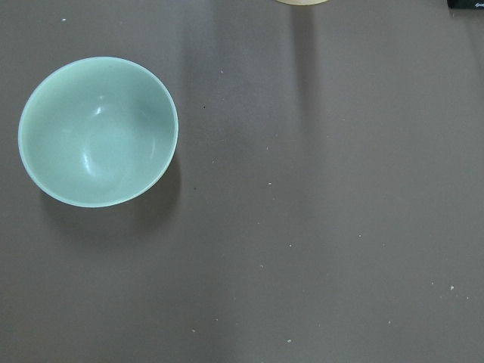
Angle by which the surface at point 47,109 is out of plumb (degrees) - 20 deg
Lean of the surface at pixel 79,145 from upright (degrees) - 60 deg
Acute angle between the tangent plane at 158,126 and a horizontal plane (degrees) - 57 deg
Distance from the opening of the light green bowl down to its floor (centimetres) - 5.3 cm
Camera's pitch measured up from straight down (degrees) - 12 deg
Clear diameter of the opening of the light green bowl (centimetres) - 12.8 cm
